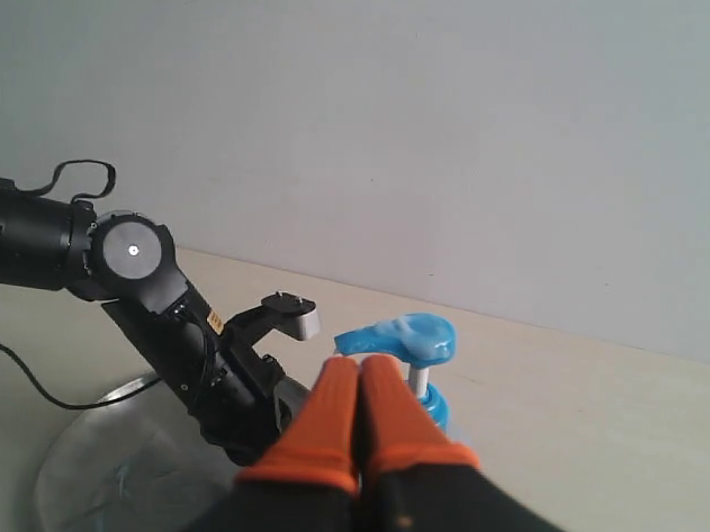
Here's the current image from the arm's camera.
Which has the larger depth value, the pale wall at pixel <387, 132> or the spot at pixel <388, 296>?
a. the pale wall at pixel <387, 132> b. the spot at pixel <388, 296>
b.
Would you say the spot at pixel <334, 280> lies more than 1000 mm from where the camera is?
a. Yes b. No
b.
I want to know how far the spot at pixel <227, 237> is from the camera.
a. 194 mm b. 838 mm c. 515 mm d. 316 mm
b.
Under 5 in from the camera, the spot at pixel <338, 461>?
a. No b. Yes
b.
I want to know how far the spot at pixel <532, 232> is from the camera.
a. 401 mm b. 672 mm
b.
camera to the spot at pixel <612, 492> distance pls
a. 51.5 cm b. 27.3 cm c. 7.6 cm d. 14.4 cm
a.
